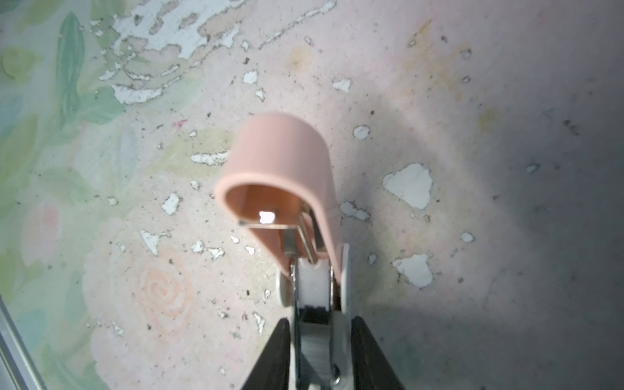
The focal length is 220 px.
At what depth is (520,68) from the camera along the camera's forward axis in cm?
9.0

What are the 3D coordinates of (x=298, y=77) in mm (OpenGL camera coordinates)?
(-9, 58, -108)

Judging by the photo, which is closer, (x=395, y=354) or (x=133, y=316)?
(x=395, y=354)

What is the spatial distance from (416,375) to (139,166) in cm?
17.6

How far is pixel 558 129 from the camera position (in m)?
0.09

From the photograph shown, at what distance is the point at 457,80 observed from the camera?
0.311 feet

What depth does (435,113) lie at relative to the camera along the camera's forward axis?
0.316ft

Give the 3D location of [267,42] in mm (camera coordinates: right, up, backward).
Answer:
(-25, 77, -112)

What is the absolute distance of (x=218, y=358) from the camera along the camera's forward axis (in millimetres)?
116

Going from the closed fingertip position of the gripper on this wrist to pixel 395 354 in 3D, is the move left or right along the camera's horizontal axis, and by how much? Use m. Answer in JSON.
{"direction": "right", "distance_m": 0.036}

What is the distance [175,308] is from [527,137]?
7.33 inches

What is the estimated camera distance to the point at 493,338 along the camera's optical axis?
9.2 cm

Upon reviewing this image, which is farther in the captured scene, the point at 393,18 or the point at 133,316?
the point at 133,316

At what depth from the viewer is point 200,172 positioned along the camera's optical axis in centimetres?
11.9

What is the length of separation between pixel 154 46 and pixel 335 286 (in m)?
0.16

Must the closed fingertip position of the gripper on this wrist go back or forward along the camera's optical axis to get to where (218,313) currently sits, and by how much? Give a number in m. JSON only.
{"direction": "forward", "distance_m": 0.022}

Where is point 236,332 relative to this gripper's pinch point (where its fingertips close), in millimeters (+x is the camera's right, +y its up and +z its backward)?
(-41, -12, -20)

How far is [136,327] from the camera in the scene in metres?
0.13

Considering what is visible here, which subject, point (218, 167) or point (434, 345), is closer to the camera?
point (434, 345)

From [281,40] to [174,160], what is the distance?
3.28 inches

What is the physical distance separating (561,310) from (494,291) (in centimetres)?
2.4

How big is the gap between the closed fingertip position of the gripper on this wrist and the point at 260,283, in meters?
0.04

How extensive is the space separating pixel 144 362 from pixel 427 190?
17.6 centimetres

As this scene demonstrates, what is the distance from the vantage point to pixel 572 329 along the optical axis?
0.09m

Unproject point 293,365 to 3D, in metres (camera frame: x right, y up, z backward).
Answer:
(-0.011, -0.070, -0.101)
